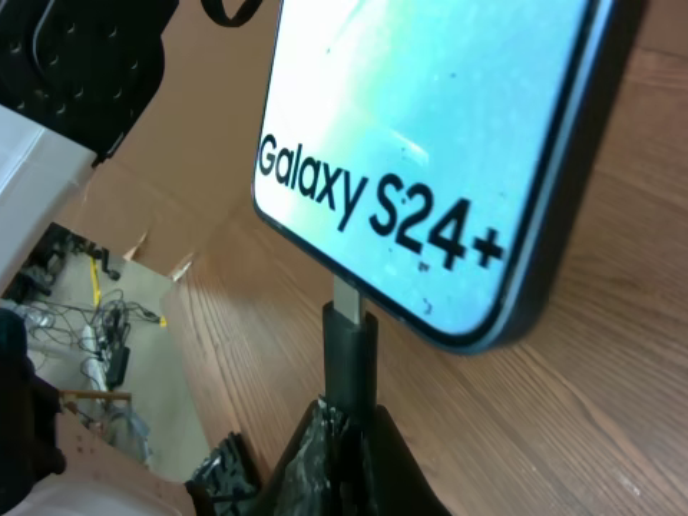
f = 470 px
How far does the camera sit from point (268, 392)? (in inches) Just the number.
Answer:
27
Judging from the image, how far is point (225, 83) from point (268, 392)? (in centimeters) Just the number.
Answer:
53
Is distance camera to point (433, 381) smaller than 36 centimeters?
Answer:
no
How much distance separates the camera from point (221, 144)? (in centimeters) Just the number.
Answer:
88
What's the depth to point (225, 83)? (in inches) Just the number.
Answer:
33
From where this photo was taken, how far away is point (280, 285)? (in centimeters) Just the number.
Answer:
77
